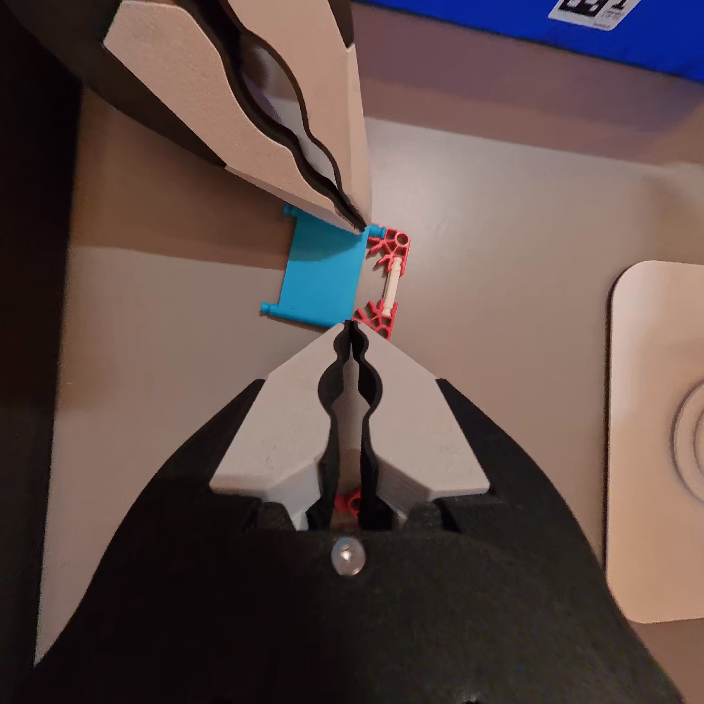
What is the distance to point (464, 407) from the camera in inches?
3.33

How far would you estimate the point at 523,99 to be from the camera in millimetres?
180

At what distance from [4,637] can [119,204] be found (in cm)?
20.4

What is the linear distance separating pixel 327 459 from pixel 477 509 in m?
0.034

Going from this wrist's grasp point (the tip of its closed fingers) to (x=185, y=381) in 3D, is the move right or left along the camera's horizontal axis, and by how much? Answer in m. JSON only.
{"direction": "left", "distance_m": 0.086}

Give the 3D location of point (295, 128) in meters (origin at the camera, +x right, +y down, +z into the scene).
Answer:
(-0.031, -0.122, 0.161)

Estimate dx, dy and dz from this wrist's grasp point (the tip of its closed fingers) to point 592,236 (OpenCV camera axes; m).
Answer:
(0.151, -0.058, 0.034)

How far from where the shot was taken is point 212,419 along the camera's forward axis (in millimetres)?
80

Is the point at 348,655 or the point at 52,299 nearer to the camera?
the point at 348,655

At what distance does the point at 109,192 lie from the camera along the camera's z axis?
14.8 cm

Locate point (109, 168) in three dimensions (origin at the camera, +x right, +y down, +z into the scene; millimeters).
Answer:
(-121, -92, 148)

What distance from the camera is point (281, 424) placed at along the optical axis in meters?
0.079

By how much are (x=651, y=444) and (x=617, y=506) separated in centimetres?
4.5

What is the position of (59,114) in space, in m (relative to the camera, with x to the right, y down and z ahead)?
(-0.137, -0.111, 0.138)

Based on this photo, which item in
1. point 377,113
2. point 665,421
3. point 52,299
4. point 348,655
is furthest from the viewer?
point 665,421

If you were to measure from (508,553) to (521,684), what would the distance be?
1.8cm

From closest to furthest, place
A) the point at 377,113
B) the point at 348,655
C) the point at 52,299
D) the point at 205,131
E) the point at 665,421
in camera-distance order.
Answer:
the point at 348,655 → the point at 205,131 → the point at 52,299 → the point at 377,113 → the point at 665,421

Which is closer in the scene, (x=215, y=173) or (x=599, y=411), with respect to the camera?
(x=215, y=173)

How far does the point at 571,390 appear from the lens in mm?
183

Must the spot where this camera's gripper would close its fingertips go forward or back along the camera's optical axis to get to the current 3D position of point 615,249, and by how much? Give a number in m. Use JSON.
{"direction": "forward", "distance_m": 0.036}

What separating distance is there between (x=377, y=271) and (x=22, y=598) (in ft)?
0.756

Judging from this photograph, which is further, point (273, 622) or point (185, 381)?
point (185, 381)

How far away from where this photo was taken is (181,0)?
0.266 ft

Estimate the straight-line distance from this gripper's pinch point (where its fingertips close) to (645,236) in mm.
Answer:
203

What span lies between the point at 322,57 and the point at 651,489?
28.3cm

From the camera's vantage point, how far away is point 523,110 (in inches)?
7.09

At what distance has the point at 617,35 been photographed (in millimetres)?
172
